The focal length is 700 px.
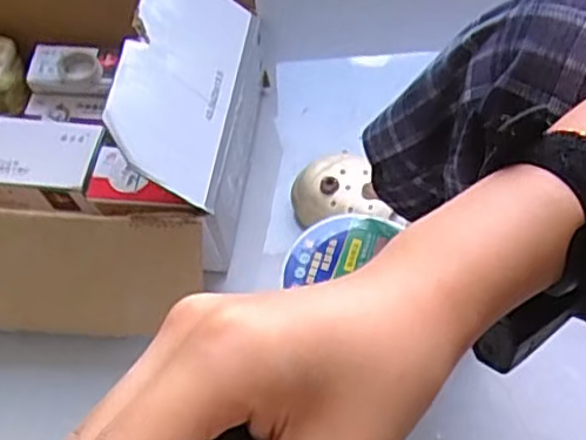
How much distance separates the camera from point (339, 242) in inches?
23.89

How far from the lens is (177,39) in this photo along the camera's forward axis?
67.3 cm

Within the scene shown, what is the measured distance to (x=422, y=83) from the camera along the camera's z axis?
0.44m

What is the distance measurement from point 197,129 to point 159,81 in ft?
0.18

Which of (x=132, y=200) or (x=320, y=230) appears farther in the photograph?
(x=132, y=200)

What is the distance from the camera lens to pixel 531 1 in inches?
12.93

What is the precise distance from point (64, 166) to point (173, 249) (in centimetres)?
19.0

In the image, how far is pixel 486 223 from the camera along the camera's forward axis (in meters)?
0.21

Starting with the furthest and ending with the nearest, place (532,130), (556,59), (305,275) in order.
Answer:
(305,275) → (556,59) → (532,130)

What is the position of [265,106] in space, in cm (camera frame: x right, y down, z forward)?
(-3.3, -14.3, 88.0)

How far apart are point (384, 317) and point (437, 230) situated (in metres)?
0.05

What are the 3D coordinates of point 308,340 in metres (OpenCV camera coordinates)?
(0.004, 0.030, 0.174)

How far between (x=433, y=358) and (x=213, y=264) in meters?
0.58

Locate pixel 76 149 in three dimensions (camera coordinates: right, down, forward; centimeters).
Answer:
(-23.2, -7.7, 78.7)

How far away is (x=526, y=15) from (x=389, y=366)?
0.713 ft

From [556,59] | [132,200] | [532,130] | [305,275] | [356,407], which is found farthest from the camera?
[132,200]

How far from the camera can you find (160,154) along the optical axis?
2.064 feet

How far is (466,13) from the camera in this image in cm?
107.3

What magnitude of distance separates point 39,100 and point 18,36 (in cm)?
9.5

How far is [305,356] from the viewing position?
0.17 metres

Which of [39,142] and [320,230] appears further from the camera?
[39,142]

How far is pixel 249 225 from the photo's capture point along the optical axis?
0.87m

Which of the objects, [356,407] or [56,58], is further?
[56,58]
